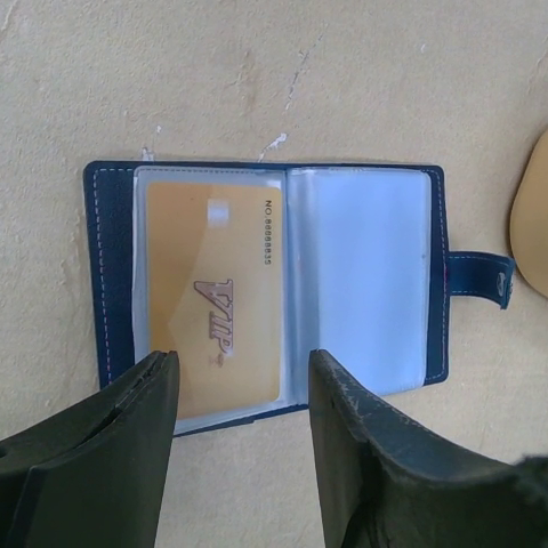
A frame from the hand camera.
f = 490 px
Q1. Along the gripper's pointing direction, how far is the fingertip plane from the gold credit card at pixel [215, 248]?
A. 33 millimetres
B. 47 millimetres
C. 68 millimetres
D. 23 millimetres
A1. B. 47 millimetres

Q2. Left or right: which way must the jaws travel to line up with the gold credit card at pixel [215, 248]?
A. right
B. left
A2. B. left

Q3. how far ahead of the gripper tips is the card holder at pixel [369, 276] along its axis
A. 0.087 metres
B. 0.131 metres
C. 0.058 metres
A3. C. 0.058 metres

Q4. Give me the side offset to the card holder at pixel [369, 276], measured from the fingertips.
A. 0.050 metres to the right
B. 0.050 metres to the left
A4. A. 0.050 metres to the right

